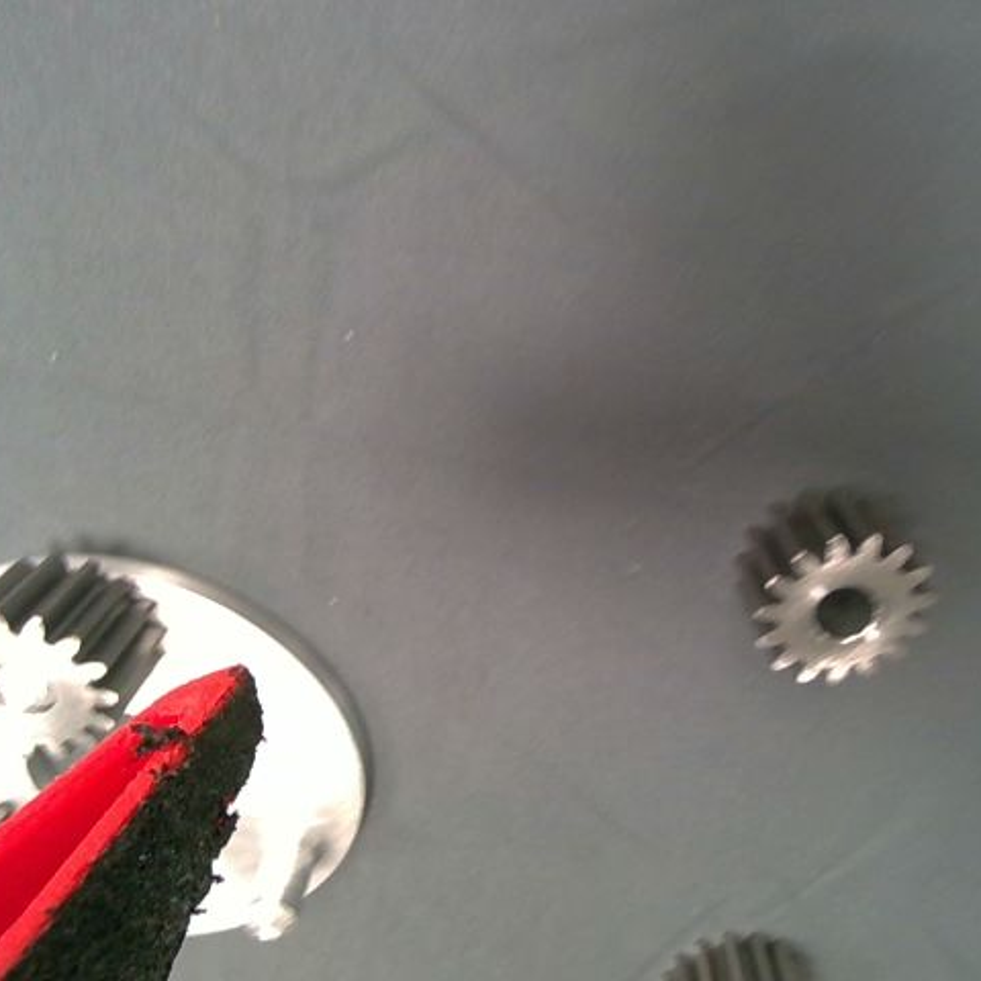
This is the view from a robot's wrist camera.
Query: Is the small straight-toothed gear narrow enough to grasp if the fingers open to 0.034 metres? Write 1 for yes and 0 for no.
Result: 0
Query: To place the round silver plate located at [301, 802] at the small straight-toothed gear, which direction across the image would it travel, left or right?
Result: right
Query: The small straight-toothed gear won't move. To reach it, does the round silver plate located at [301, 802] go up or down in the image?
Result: up
